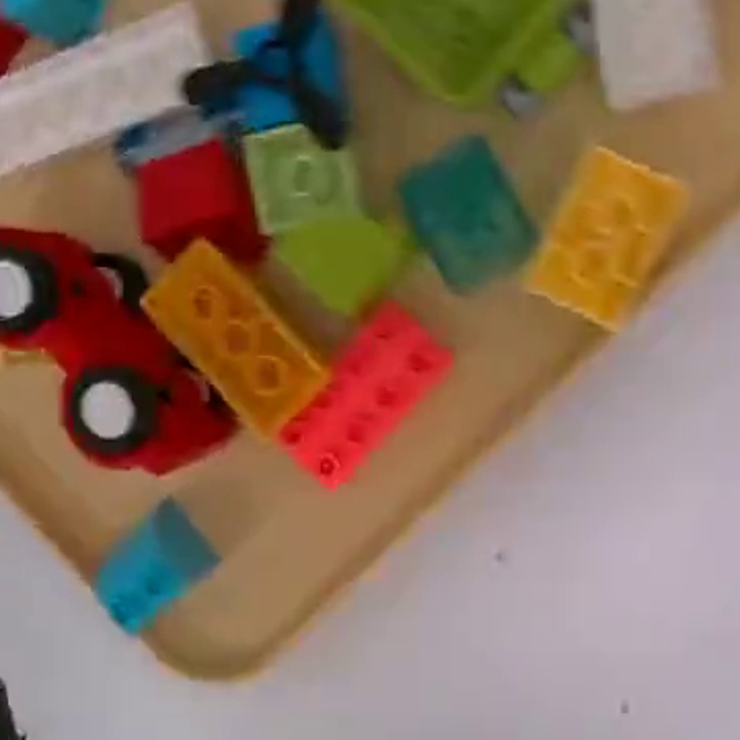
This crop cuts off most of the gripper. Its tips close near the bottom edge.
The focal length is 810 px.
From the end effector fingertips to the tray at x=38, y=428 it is 26.2 cm.
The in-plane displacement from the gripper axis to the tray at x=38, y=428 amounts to 14.3 cm left and 6.6 cm down.
